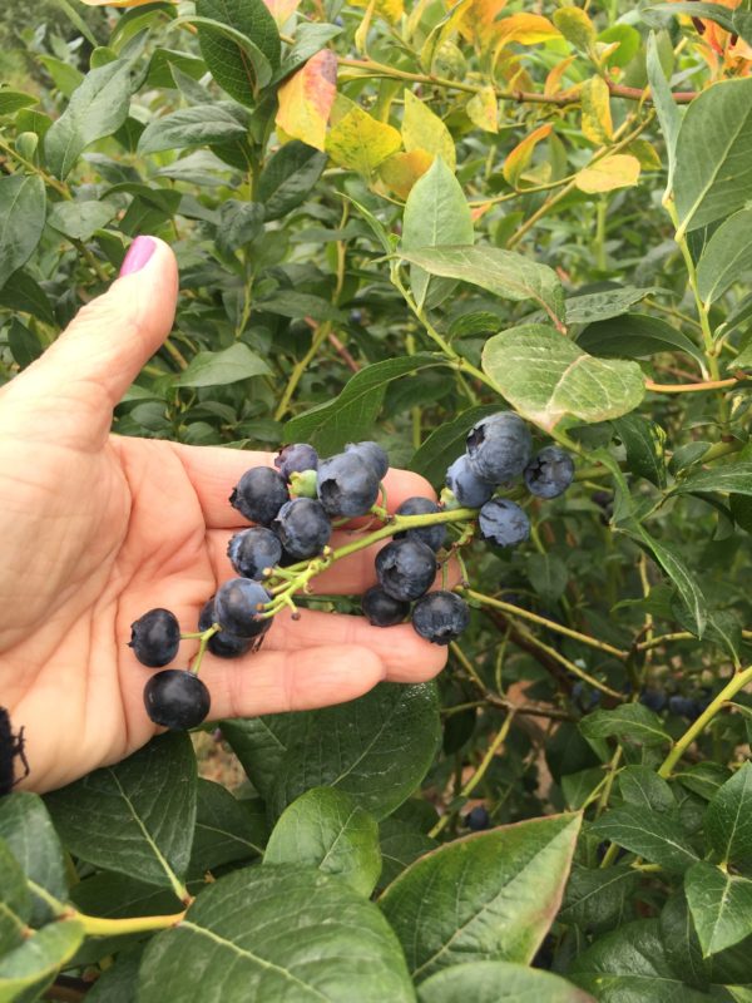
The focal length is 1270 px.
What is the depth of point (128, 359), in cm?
35.8
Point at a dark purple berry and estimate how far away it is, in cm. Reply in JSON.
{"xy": [177, 700], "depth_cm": 33.8}
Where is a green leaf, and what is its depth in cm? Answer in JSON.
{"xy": [483, 895], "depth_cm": 27.1}
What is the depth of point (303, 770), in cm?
34.5
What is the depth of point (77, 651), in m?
0.38
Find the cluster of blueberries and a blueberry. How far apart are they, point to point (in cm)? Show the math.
Cluster of blueberries: at (307, 535), depth ≈ 33.2 cm
Blueberry: at (499, 446), depth ≈ 32.4 cm
Gap across the image ≈ 5.5 cm
Depth gap = 33.2 - 32.4 = 0.8 cm
Straight-line distance = √(gap across the image² + depth gap²) = √(5.5² + 0.8²) = 5.6 cm
